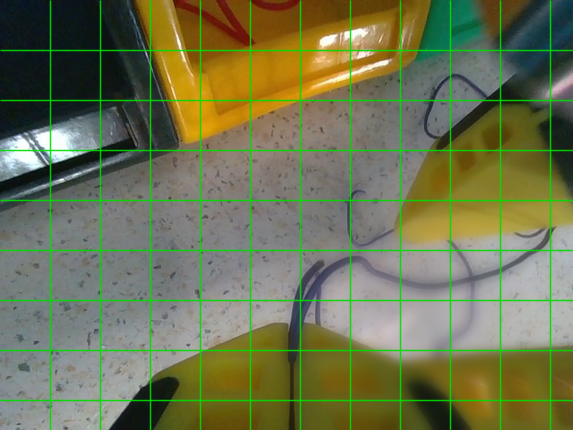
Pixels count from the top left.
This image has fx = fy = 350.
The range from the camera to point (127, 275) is 153 mm.
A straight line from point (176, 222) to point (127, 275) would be 31 mm long.
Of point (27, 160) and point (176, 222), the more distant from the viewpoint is point (176, 222).
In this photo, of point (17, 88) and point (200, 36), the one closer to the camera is point (17, 88).
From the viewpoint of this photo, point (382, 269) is 188 mm away.
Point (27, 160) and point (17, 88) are 54 mm apart.
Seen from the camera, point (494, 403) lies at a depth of 83 mm.
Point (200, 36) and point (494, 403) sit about 181 mm from each other.
